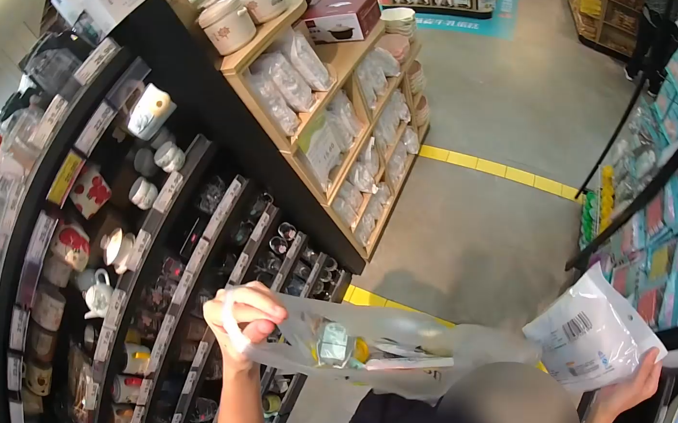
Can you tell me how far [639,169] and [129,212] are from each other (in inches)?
69.44

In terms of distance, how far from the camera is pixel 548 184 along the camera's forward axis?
165.5 cm

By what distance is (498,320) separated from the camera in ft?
4.274

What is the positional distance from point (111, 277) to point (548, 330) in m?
0.909

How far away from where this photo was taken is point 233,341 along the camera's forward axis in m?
0.242

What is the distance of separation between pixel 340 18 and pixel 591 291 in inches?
45.05

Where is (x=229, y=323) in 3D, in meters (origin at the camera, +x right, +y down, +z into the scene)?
(-0.102, 0.100, 0.244)

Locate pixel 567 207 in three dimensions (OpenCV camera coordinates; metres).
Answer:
(1.523, -0.060, 1.558)

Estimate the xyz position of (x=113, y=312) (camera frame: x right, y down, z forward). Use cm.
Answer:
(-52.1, 21.4, 50.2)

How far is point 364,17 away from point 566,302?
1.124m

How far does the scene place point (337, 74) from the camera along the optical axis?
936mm

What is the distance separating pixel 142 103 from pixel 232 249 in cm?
51.5

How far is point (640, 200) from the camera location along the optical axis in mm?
651

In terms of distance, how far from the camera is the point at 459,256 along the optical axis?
5.380 feet

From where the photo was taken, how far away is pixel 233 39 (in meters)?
0.571

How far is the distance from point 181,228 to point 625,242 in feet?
4.796

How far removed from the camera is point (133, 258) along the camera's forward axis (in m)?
0.541

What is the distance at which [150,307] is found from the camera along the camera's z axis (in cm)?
67.4
